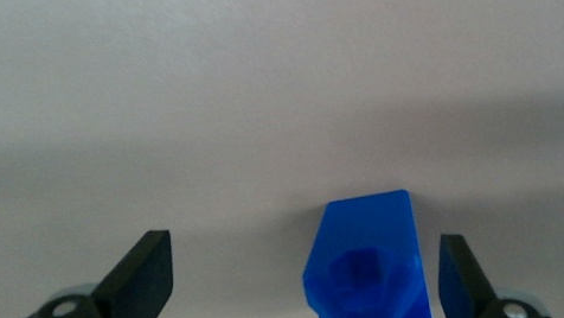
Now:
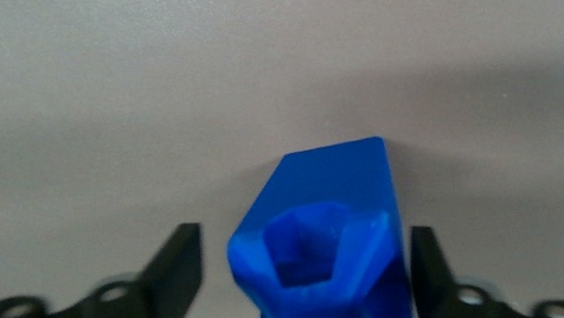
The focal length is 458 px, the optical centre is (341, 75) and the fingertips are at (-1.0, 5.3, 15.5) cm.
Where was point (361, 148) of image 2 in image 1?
[392, 199]
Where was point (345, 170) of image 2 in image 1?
[381, 218]
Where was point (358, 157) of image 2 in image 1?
[390, 207]
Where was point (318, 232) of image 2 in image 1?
[366, 268]
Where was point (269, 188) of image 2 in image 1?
[323, 230]
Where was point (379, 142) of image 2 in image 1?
[405, 195]
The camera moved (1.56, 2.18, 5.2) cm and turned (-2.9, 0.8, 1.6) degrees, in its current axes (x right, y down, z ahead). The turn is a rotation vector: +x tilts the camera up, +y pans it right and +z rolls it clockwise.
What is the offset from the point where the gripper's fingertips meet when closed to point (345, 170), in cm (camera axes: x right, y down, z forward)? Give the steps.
Same point in image 1: (381, 218)
Lens distortion: small
Without the rotation = (381, 218) rotated by (2.9, -0.8, -1.6) degrees = (378, 192)
Disparity in x = 378 − 345 = 33 px
Pixels from centre = 378 − 341 = 37 px
Depth = (focal length × move right − pixels from centre × move ahead) / disparity = (458 × 1.56 − 37 × 5.2) / 33 = (714.48 − 192.4) / 33 = 522.08 / 33 = 15.8 cm
Right of the camera = (x − centre x) × depth / focal length = (345 − 341) × 15.8 / 458 = 0.1 cm
Down from the camera = (y − centre y) × depth / focal length = (170 − 75) × 15.8 / 458 = 3.3 cm
Offset = (right, down, depth) − fingertips = (0.1, 3.3, 15.8) − (-1.0, 5.3, 15.5) = (1.1, -2.0, 0.3) cm
If I closed now, would that point be between the fingertips? no
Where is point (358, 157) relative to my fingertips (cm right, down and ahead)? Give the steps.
Same point in image 1: (390, 207)
Lens distortion: small
Without the rotation = (390, 207) rotated by (2.9, -0.8, -1.6) degrees = (386, 181)
Disparity in x = 386 − 358 = 28 px
Pixels from centre = 386 − 341 = 45 px
Depth = (focal length × move right − pixels from centre × move ahead) / disparity = (458 × 1.56 − 45 × 5.2) / 28 = (714.48 − 234) / 28 = 480.48 / 28 = 17.2 cm
Right of the camera = (x − centre x) × depth / focal length = (358 − 341) × 17.2 / 458 = 0.6 cm
Down from the camera = (y − centre y) × depth / focal length = (157 − 75) × 17.2 / 458 = 3.1 cm
Offset = (right, down, depth) − fingertips = (0.6, 3.1, 17.2) − (-1.0, 5.3, 15.5) = (1.6, -2.2, 1.7) cm
If I closed now, would that point be between the fingertips? no
